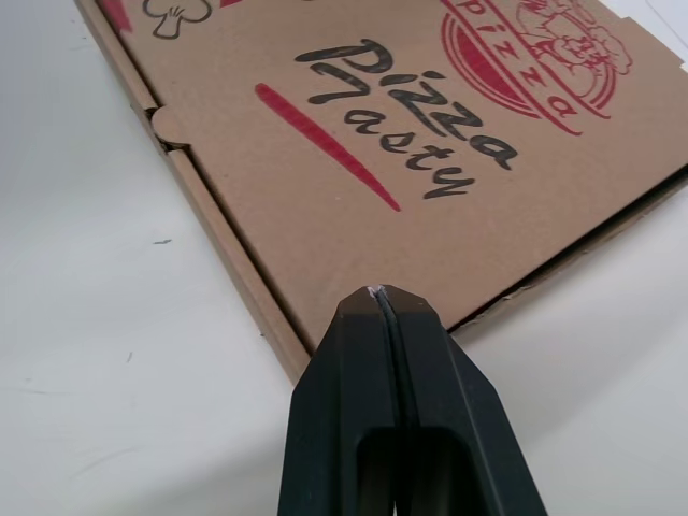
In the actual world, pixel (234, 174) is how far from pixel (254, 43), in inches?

2.0 inches

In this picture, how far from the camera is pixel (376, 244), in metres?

0.112 metres

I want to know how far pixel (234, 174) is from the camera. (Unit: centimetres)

11.4 centimetres

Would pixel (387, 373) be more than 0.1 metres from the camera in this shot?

nope

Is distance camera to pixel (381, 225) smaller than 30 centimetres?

yep

